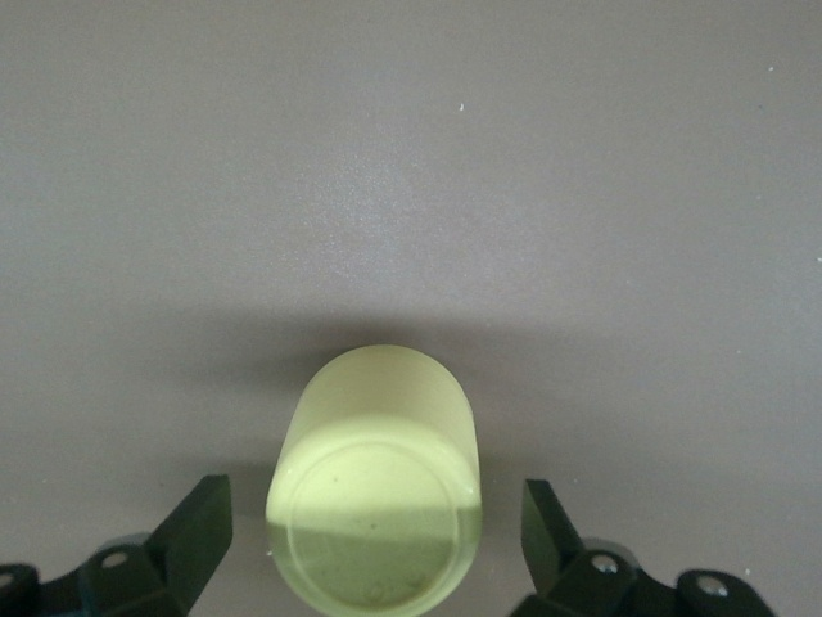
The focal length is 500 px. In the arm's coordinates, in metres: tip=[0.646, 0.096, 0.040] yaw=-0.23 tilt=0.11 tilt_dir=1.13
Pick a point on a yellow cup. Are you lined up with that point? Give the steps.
Yellow cup: pixel (375, 438)
Going straight down, the gripper lands at: (381, 491)
Gap right in the picture ≈ 0.000 m
Gap up in the picture ≈ 0.028 m
Picture right, in the arm's axes = (cos(yaw), sin(yaw)) = (cos(-0.23), sin(-0.23)) = (0.974, -0.228)
Picture up, in the arm's axes = (-sin(yaw), cos(yaw)) = (0.228, 0.974)
Move = gap right × picture right + gap up × picture up = 0.000 × (0.974, -0.228) + 0.028 × (0.228, 0.974) = (0.006, 0.027) m
Goal = tip + move = (0.646, 0.096) + (0.006, 0.027) = (0.652, 0.123) m
Length of the move = √(0.006² + 0.027²) = 0.028 m
Lined up (within 0.02 m)? 0.028 ≥ 0.02, so no
